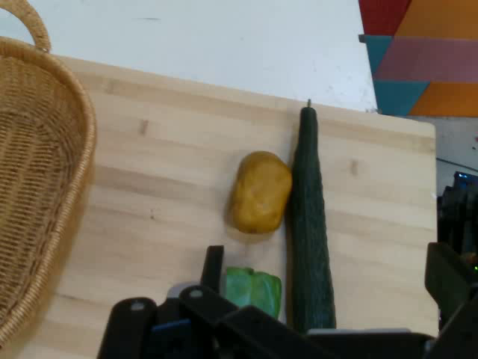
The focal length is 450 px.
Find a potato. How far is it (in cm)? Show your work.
Position in the image: (259, 193)
Edge pixels: (248, 233), (272, 153)
Span in the image = sqrt((272 - 248)**2 + (233 - 153)**2) = 84 px
Physical span ~ 8.8 cm
Depth = focal length * physical span / span in the image = 450 * 8.8 / 84 = 47.1 cm
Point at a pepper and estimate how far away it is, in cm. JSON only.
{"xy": [255, 289], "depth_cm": 37.7}
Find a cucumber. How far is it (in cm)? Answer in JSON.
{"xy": [311, 224], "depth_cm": 43.9}
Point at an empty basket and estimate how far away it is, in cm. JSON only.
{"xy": [36, 187], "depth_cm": 47.1}
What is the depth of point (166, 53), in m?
0.573
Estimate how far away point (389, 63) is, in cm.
104.1
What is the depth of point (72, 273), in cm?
43.9
